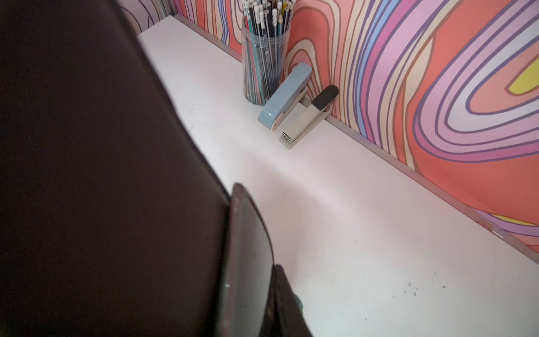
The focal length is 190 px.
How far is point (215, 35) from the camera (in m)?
0.531
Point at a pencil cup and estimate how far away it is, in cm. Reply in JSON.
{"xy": [262, 50], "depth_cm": 33.4}
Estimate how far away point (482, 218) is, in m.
0.382
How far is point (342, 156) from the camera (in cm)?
40.8
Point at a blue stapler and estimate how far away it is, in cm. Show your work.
Position in the image: (289, 94)
Opposite edges: (264, 125), (310, 67)
Size in pixels = √((310 − 264)² + (125 − 67)²) = 74 px
Actual size ≈ 15.5 cm
Depth = focal length × actual size / size in pixels = 190 × 15.5 / 74 = 39.8 cm
